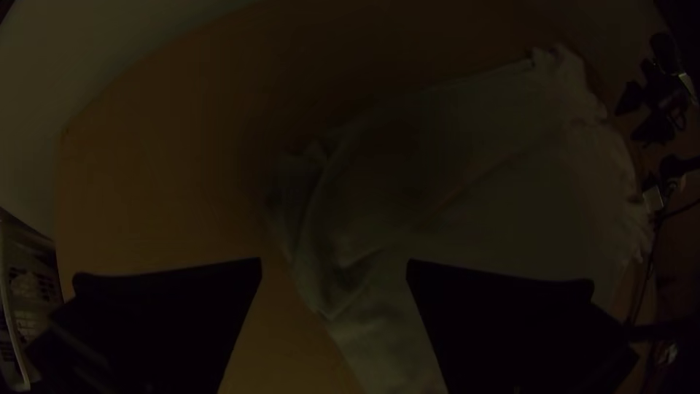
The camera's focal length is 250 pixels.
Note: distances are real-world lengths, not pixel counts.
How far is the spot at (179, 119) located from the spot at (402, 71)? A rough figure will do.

I get 25 centimeters.

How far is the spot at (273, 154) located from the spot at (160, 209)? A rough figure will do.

I get 12 centimeters.

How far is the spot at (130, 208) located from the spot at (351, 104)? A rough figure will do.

I get 24 centimeters.

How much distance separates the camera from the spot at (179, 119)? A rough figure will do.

Estimated at 22 centimeters.

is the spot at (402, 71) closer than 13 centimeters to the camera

no

